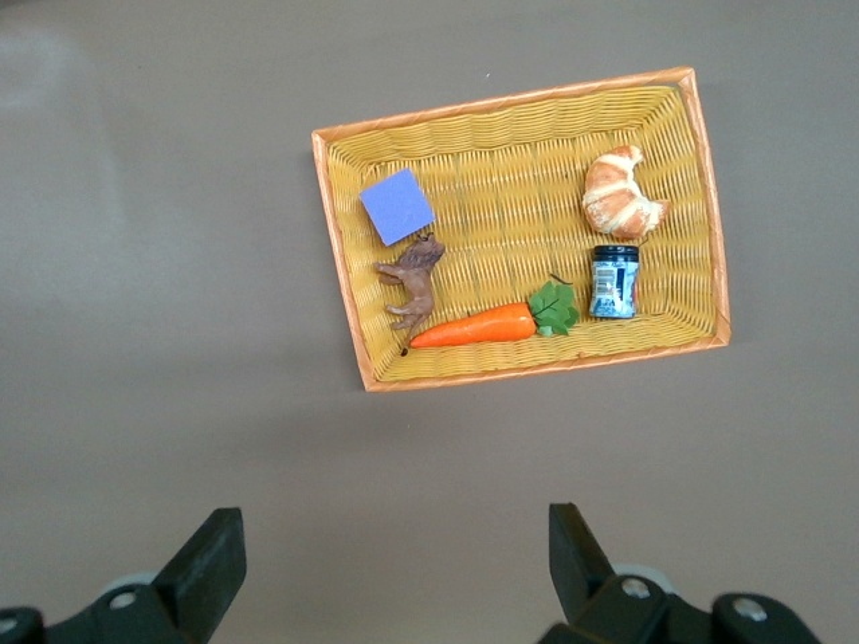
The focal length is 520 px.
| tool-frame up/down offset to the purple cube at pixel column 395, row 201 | 141 millimeters up |
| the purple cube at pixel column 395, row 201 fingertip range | 416 millimeters |
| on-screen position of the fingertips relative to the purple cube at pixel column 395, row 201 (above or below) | below |
